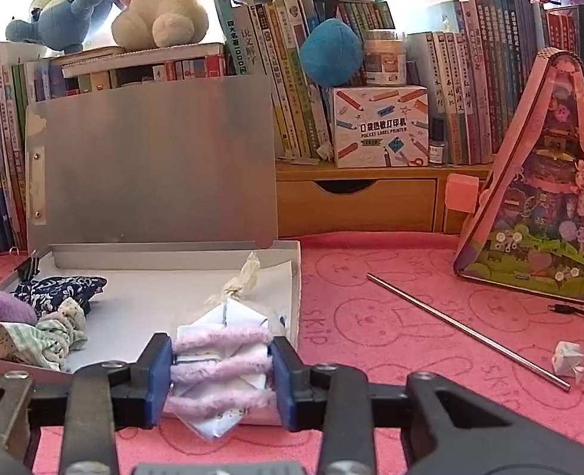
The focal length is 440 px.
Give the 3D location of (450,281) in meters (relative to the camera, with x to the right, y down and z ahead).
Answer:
(0.170, 0.046, 0.452)

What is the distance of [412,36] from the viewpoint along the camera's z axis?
0.499 m

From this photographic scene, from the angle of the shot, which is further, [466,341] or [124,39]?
[124,39]

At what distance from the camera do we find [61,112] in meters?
0.481

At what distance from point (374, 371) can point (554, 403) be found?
0.147m

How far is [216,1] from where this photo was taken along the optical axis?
1.594ft

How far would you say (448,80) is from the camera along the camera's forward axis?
1.648ft

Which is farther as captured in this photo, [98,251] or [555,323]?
[98,251]

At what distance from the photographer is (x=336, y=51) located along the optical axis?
0.477 meters

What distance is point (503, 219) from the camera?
1.368 feet

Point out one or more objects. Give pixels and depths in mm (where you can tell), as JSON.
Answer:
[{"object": "pink triangular toy house", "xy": [540, 192], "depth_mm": 395}, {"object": "striped cloth", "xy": [51, 333], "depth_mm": 301}, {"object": "metal rod", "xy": [469, 332], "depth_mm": 361}, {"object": "box", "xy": [295, 276]}]

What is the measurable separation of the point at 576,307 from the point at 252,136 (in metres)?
0.398

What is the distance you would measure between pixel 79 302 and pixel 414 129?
0.416 metres

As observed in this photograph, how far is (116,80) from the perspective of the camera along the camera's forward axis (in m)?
0.495

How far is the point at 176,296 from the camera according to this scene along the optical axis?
423 millimetres

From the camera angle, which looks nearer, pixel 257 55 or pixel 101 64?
pixel 101 64

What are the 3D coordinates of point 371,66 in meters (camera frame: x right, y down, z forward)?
(0.101, -0.204, 0.504)

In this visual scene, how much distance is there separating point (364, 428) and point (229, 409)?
6.1 centimetres
